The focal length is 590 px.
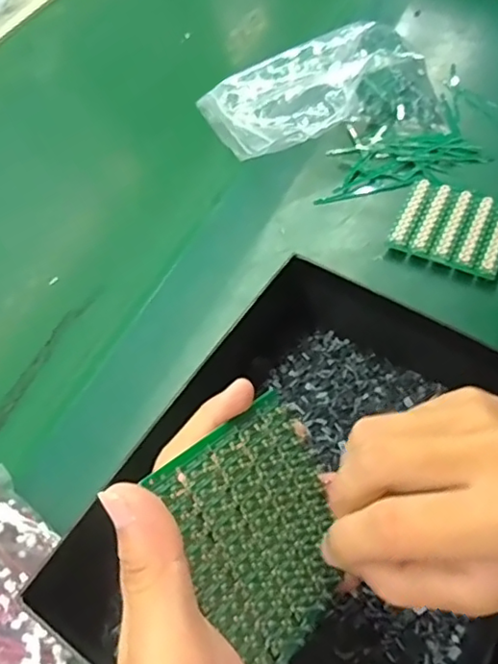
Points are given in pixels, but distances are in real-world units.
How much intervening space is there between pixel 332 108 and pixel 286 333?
0.24 meters

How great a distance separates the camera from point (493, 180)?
0.51m

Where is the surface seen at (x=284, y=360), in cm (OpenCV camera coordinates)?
(2.3, 1.8, 38.1)

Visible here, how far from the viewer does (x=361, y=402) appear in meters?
0.36

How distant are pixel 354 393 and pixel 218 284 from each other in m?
0.15

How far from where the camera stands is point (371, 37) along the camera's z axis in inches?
24.21

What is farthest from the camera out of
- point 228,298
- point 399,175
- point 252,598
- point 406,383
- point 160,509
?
point 399,175

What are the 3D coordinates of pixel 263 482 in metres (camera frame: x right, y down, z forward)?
(0.006, 0.060, 0.239)

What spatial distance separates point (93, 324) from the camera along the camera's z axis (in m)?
0.47

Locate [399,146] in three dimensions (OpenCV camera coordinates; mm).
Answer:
(139, -172, 538)

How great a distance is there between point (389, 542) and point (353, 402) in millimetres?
164

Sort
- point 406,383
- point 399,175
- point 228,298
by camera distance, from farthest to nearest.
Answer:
point 399,175 → point 228,298 → point 406,383

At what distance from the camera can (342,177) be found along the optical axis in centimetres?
52.1

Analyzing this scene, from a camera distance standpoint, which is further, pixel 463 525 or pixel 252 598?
pixel 252 598

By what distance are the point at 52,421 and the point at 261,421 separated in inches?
8.57

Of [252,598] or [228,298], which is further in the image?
[228,298]

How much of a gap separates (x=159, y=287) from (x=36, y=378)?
11.4 centimetres

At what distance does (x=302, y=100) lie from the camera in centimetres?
52.7

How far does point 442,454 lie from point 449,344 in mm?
137

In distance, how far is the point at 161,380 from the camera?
1.379ft

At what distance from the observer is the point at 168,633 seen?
176mm

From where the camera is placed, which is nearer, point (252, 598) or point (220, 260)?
point (252, 598)

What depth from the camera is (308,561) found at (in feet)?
0.79
